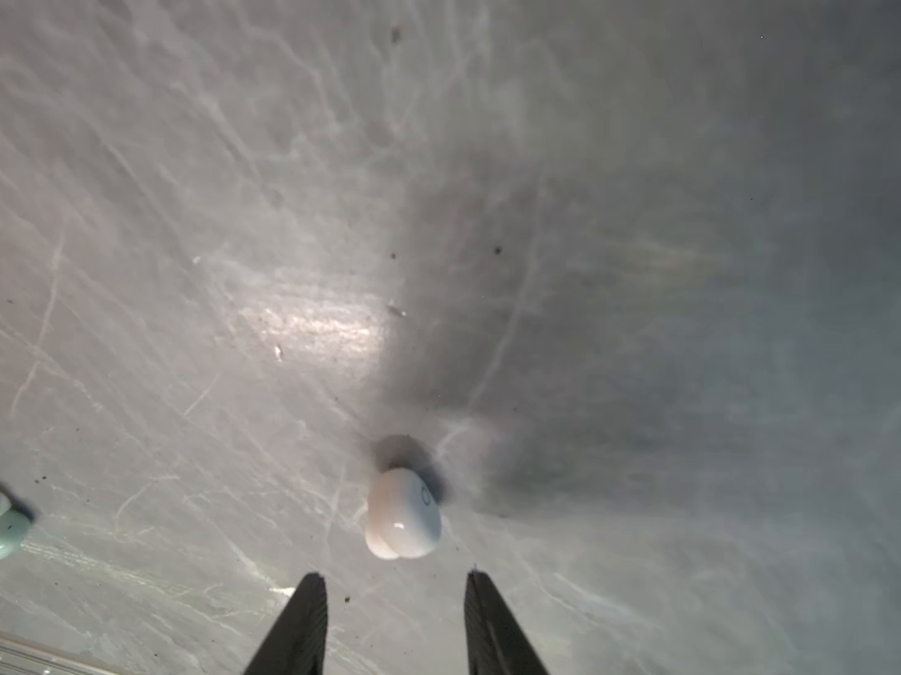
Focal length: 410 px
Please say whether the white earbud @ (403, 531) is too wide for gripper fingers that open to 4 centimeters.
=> No
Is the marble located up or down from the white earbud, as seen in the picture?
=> Up
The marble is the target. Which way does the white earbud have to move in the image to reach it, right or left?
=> Left
